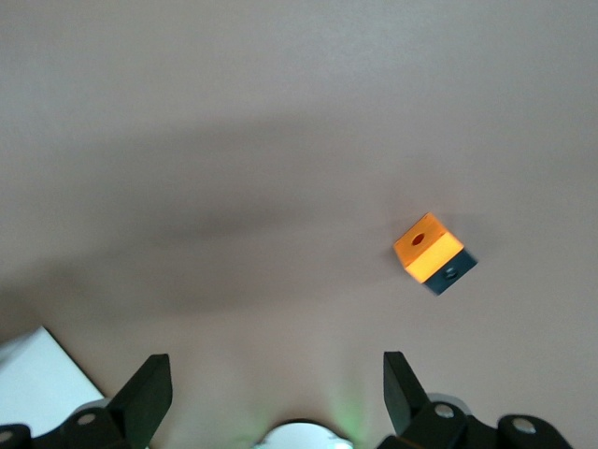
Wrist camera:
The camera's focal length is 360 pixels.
The orange cube @ (428, 248) — how far ahead of the fingertips along the approach axis? Report lengths in cm.
29.7 cm.
Find the left/right offset of the orange cube @ (428, 248) relative to the tips of the gripper. Report lengths in cm.
Right by 17.6 cm.
